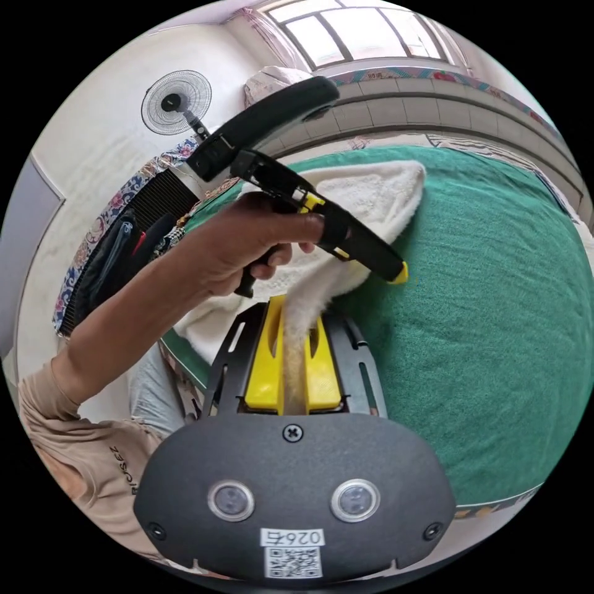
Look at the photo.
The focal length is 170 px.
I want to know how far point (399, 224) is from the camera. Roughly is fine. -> Looking through the camera, point (399, 224) is about 0.23m away.
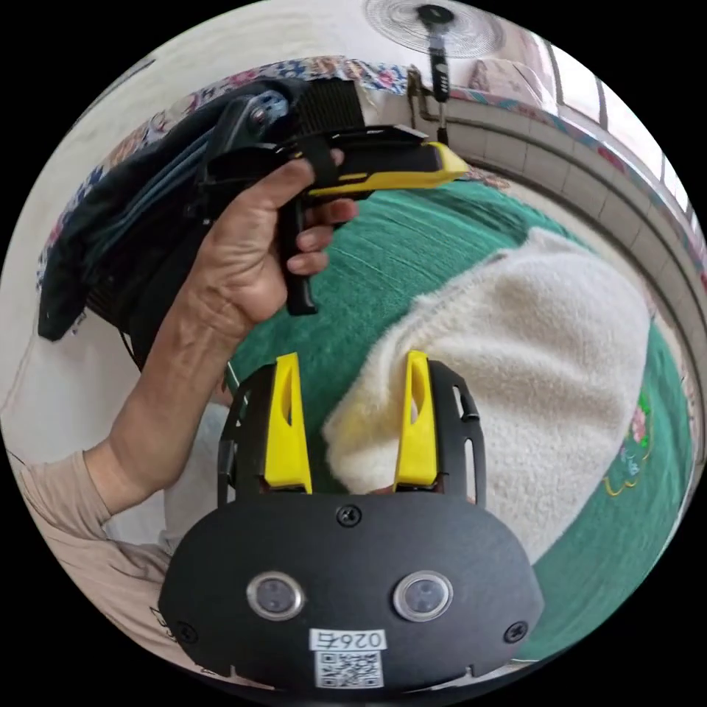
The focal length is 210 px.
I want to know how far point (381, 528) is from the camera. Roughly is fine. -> Looking through the camera, point (381, 528) is about 0.04m away.
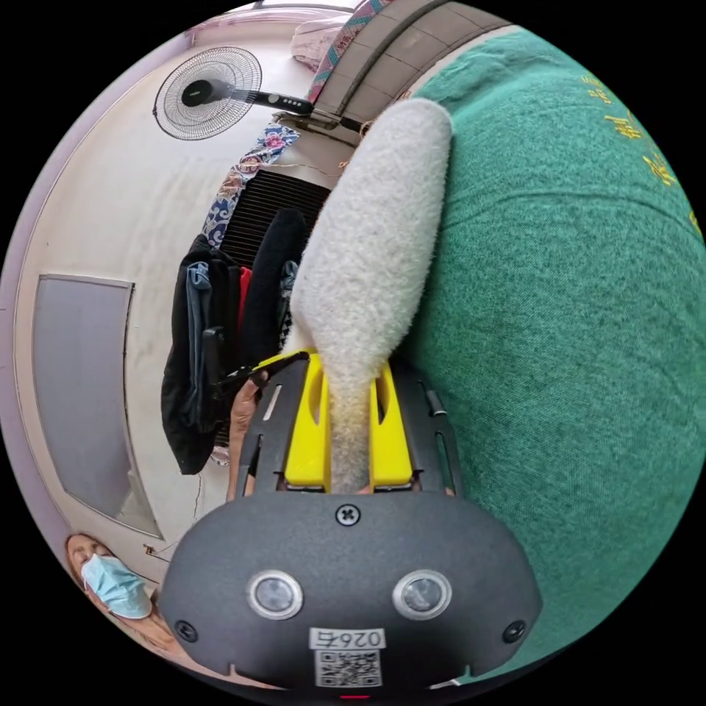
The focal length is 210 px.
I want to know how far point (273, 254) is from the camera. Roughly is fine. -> Looking through the camera, point (273, 254) is about 0.44m away.
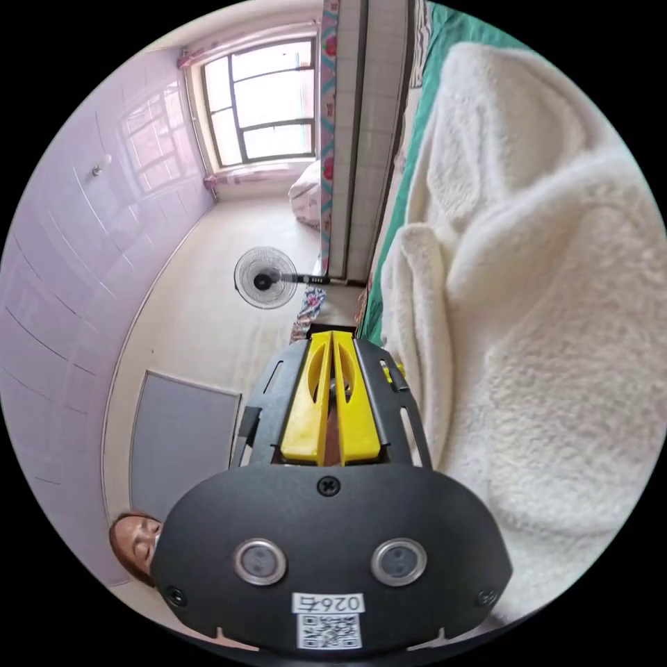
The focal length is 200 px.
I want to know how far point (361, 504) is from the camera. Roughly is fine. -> Looking through the camera, point (361, 504) is about 0.04m away.
